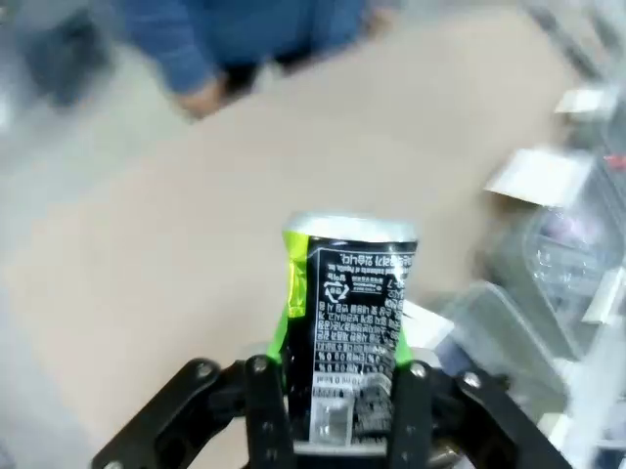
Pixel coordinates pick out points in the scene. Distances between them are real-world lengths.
Give an estimate of the distance between the spot at pixel (581, 175) and the spot at pixel (91, 230).

about 63.3 centimetres

what's the real distance the spot at pixel (276, 105) to the spot at pixel (137, 269)

about 26.4 centimetres

I'd like the distance from the camera to the spot at pixel (581, 175).

about 39.3 centimetres

Between the spot at pixel (569, 249) and the spot at pixel (189, 167), which is further from where the shot was taken?

the spot at pixel (569, 249)

distance camera the spot at pixel (593, 403)

about 60.9 centimetres

